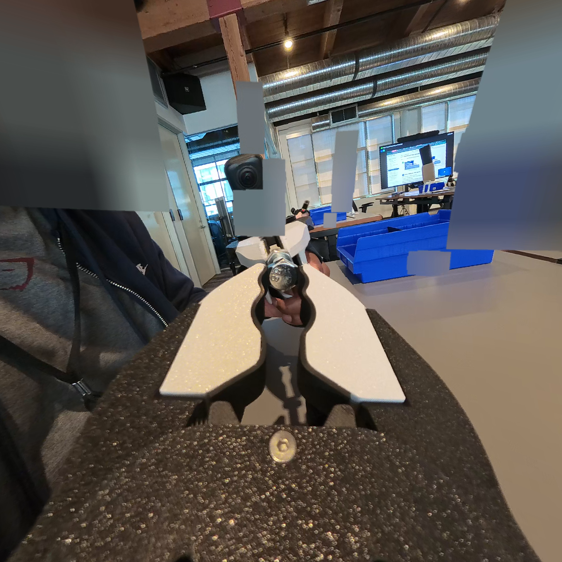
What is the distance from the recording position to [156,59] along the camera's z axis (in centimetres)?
328.5

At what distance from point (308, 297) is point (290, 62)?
5616mm

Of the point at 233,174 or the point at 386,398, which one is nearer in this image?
the point at 386,398

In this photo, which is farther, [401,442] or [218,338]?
[218,338]

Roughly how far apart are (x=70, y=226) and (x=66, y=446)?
207 millimetres

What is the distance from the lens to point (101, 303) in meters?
0.25

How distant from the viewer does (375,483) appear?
4.5 cm

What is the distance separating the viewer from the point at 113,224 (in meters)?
0.32

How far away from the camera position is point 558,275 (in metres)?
0.39

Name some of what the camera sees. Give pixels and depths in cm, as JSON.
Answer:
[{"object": "table", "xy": [456, 334], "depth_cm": 29.8}]

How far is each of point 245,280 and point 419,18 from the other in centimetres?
560.2

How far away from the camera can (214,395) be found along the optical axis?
0.06m

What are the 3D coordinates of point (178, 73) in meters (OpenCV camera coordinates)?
(-1.539, -3.116, 3.548)

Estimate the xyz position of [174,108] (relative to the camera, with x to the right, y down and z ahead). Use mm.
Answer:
(-1687, -2735, 3738)

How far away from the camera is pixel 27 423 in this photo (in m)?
0.17

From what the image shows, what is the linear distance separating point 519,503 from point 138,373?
0.22 m

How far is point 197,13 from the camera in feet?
7.97

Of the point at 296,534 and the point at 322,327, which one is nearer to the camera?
the point at 296,534
